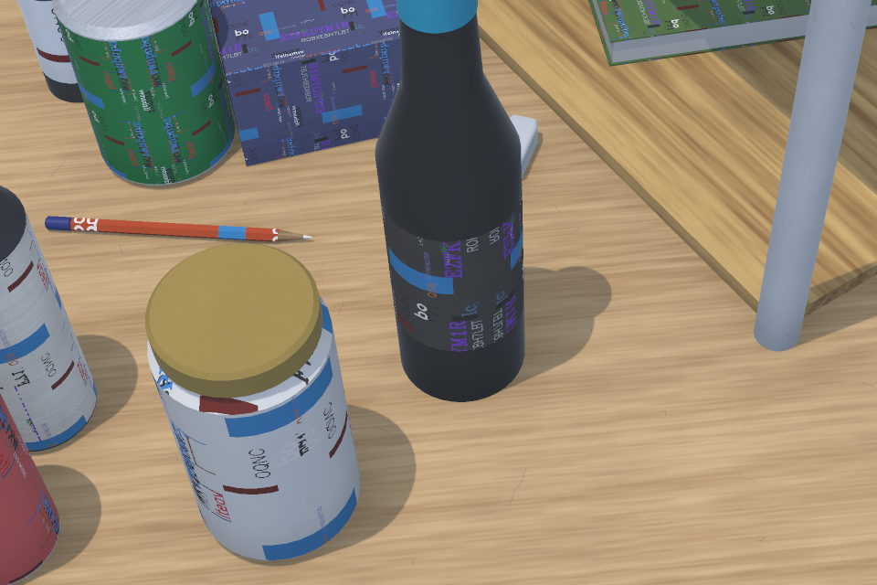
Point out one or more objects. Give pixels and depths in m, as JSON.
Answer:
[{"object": "box", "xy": [307, 71], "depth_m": 0.770}, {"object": "pencil", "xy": [171, 229], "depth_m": 0.777}]

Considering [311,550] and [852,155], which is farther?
[852,155]

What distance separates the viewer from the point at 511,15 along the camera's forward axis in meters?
0.861

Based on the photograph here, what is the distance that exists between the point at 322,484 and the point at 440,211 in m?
0.124

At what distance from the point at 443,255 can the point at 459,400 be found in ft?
0.346

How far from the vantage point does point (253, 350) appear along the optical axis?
1.836ft

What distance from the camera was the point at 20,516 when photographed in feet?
2.070

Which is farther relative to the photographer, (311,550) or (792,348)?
(792,348)

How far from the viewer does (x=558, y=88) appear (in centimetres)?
82.2

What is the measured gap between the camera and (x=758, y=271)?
0.735m

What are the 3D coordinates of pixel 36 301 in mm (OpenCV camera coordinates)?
(-169, 4, 635)

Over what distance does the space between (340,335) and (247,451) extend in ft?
0.516

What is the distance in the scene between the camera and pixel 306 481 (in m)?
0.615

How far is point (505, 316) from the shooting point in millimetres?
671

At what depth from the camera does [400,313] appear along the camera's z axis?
678 mm

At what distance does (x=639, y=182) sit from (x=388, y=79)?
0.141 metres

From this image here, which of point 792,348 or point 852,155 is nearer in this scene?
point 792,348

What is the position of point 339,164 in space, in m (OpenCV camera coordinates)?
(-0.053, -0.068, 0.808)
